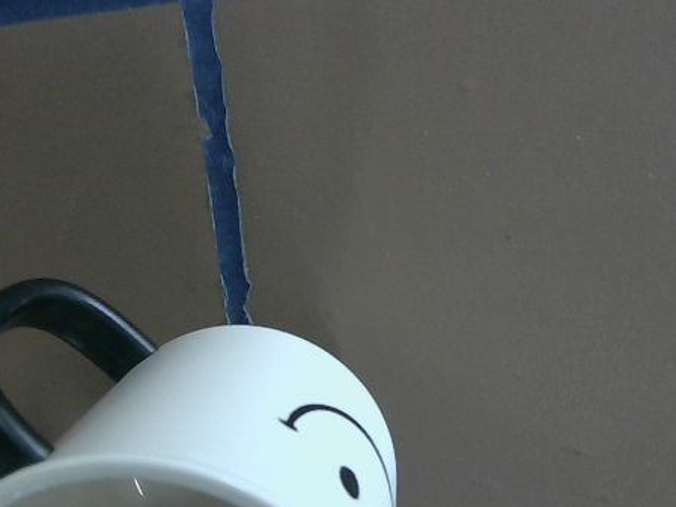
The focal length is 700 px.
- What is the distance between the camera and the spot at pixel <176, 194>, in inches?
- About 8.8 inches.
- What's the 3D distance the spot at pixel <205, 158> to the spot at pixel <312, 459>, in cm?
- About 11.9 centimeters.
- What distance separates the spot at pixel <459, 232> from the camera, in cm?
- About 22.4 centimeters.
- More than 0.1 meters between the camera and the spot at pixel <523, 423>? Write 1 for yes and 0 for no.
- 1
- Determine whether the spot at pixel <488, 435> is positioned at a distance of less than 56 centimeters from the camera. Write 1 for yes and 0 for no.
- 1
